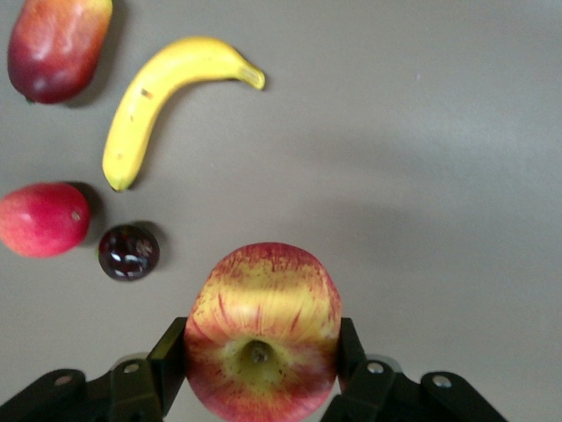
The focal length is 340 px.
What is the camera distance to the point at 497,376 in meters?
0.440

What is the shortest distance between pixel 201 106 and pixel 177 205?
0.109 m

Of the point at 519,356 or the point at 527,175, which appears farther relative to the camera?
the point at 519,356

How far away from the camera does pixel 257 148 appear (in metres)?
0.360

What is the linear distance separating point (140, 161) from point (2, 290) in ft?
0.795

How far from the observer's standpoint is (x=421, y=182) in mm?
372

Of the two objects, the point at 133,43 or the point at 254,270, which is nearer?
the point at 254,270

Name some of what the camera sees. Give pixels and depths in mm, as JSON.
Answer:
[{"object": "small dark plum", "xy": [127, 251], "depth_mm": 336}, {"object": "apple", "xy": [263, 329], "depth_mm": 123}, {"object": "smooth red-pink fruit", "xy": [39, 219], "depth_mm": 310}, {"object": "mango", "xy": [56, 43], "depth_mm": 287}]

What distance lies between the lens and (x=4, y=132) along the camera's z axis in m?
0.352

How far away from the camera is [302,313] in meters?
0.125

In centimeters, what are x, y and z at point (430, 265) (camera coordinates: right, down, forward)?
(17.2, 6.0, 39.8)

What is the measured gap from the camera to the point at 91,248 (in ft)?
1.271

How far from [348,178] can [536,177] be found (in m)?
0.209

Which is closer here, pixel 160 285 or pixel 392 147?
pixel 392 147

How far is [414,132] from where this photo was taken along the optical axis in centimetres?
35.8

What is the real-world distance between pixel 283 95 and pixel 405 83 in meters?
0.125

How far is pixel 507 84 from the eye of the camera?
0.347 metres

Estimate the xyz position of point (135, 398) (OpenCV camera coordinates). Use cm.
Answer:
(-4.0, 5.0, 9.1)
